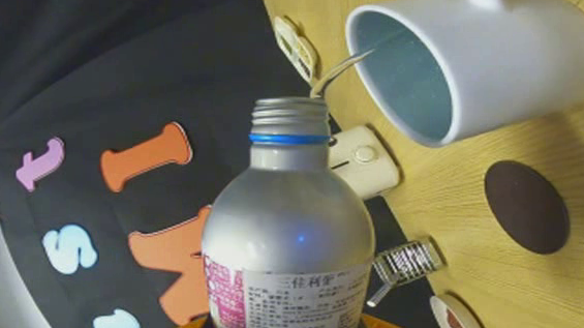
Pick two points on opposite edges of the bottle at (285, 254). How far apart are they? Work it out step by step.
Actual size ≈ 5.7 cm
Edges: (204, 266), (374, 242)
Apparent size = √((374 - 204)² + (266 - 242)²) = 172 px
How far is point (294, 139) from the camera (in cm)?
10.2
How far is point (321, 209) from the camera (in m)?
0.10
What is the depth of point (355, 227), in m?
0.10
